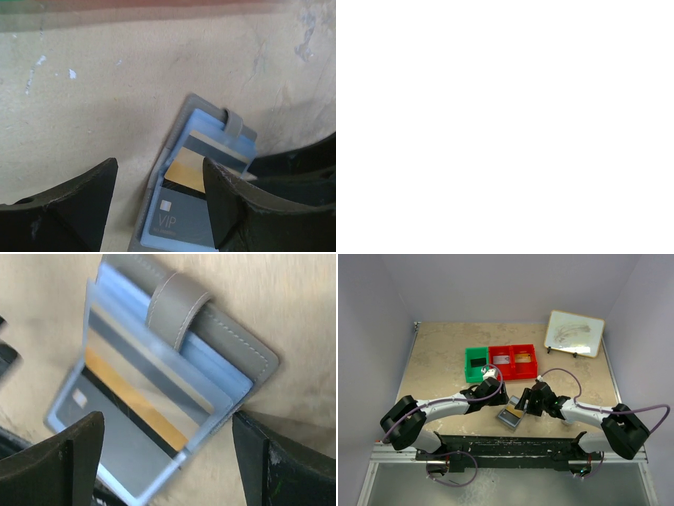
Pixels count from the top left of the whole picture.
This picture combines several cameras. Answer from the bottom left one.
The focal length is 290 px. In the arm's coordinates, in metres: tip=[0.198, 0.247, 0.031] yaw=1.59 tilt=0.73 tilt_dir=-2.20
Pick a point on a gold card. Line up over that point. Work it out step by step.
Gold card: at (129, 390)
Spot straight below the gripper: (176, 410)
Offset right in the picture ≈ -0.033 m
Offset up in the picture ≈ 0.003 m
Picture right, in the arm's axes = (cos(yaw), sin(yaw)) = (cos(1.59), sin(1.59)) = (-0.019, 1.000)
Picture up, in the arm's axes = (-sin(yaw), cos(yaw)) = (-1.000, -0.019)
Move = offset right · picture right + offset up · picture up = -0.033 · (-0.019, 1.000) + 0.003 · (-1.000, -0.019) = (-0.002, -0.033) m
Goal = tip + move = (0.198, 0.247) + (-0.002, -0.033) = (0.196, 0.214) m
Distance to move = √((-0.002)² + (-0.033)²) = 0.033 m
Lined up already (within 0.02 m)? 0.033 ≥ 0.02, so no
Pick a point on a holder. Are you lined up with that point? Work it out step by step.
Holder: at (239, 342)
Spot straight below the gripper: (176, 410)
Offset right in the picture ≈ 0.029 m
Offset up in the picture ≈ 0.041 m
Picture right, in the arm's axes = (cos(yaw), sin(yaw)) = (cos(1.59), sin(1.59)) = (-0.019, 1.000)
Picture up, in the arm's axes = (-sin(yaw), cos(yaw)) = (-1.000, -0.019)
Move = offset right · picture right + offset up · picture up = 0.029 · (-0.019, 1.000) + 0.041 · (-1.000, -0.019) = (-0.042, 0.028) m
Goal = tip + move = (0.198, 0.247) + (-0.042, 0.028) = (0.156, 0.275) m
Distance to move = √((-0.042)² + 0.028²) = 0.050 m
Lined up (within 0.02 m)? 0.050 ≥ 0.02, so no
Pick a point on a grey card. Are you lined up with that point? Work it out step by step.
Grey card: at (114, 445)
Spot straight below the gripper: (176, 410)
Offset right in the picture ≈ -0.049 m
Offset up in the picture ≈ -0.043 m
Picture right, in the arm's axes = (cos(yaw), sin(yaw)) = (cos(1.59), sin(1.59)) = (-0.019, 1.000)
Picture up, in the arm's axes = (-sin(yaw), cos(yaw)) = (-1.000, -0.019)
Move = offset right · picture right + offset up · picture up = -0.049 · (-0.019, 1.000) + (-0.043) · (-1.000, -0.019) = (0.044, -0.048) m
Goal = tip + move = (0.198, 0.247) + (0.044, -0.048) = (0.242, 0.199) m
Distance to move = √(0.044² + (-0.048)²) = 0.065 m
Lined up (within 0.02 m)? 0.065 ≥ 0.02, so no
